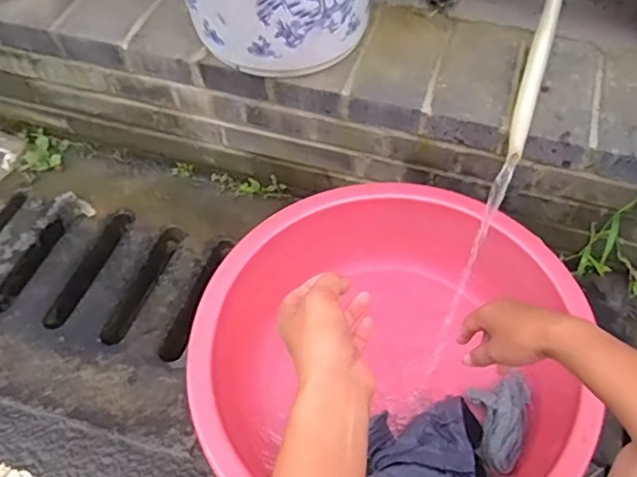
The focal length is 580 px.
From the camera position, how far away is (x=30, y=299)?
3.243ft

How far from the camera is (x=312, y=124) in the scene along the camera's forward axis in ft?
3.10

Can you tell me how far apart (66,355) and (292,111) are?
1.691 feet

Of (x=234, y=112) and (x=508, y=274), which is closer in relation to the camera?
(x=508, y=274)

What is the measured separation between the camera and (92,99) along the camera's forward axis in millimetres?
1078

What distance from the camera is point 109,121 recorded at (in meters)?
1.11

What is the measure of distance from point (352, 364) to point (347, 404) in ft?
0.10

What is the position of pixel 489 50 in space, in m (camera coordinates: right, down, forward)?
(0.276, -0.301, 0.920)

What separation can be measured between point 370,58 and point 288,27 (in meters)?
0.16

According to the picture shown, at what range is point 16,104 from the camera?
1156mm

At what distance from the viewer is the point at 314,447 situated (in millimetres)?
358

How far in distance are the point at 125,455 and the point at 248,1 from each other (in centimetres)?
63.9

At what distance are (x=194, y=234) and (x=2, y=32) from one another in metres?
0.44

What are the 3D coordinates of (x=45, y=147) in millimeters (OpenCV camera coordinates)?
(-515, -171, 1173)

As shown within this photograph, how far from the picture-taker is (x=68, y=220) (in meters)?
1.09

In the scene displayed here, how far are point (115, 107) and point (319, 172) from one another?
376 mm

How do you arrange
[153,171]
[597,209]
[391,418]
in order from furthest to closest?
[153,171]
[597,209]
[391,418]

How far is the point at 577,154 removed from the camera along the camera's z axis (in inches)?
31.71

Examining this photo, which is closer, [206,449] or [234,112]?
[206,449]

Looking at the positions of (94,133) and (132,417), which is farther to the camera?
(94,133)

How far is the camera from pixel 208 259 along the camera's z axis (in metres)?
1.03

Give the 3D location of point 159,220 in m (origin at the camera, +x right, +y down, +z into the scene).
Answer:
(-0.284, -0.031, 1.085)

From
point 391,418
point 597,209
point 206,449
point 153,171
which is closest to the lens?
point 206,449
